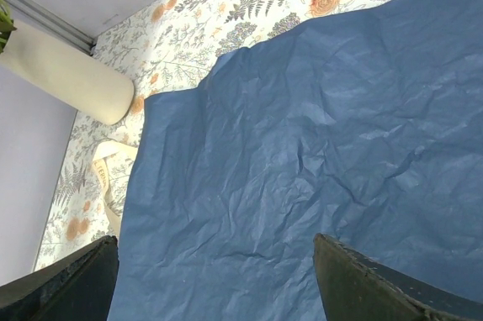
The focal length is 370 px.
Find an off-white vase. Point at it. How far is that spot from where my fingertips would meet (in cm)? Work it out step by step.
Where the fingertips would meet: pixel (215, 242), depth ≈ 14.9 cm
Off-white vase: pixel (58, 69), depth ≈ 57.0 cm
Forward = object depth - fingertip depth = 57.0 - 14.9 = 42.1 cm
Right of the fingertips ≈ -24.9 cm
Down from the fingertips ≈ -22.0 cm
Total distance = sqrt(forward^2 + right^2 + down^2) = sqrt(42.1^2 + (-24.9)^2 + (-22.0)^2) = 53.6 cm
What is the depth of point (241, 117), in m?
0.427
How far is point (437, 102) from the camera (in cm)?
31.7
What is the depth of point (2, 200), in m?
0.798
